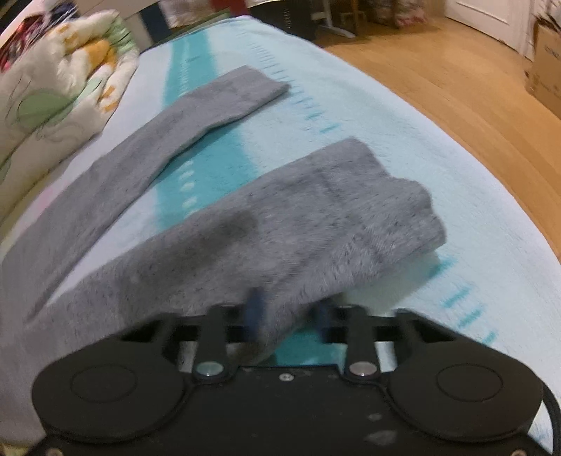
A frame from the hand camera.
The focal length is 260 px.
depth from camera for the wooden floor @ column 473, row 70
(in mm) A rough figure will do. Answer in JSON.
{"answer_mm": 855}
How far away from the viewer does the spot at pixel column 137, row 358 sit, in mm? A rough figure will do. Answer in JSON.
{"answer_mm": 54}
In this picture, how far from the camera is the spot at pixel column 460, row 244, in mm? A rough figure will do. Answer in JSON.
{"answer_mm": 141}
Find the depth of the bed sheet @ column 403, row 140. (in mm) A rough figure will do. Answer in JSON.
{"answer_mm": 192}
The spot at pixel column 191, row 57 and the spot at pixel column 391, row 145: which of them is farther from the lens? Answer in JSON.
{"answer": "spot at pixel column 191, row 57"}
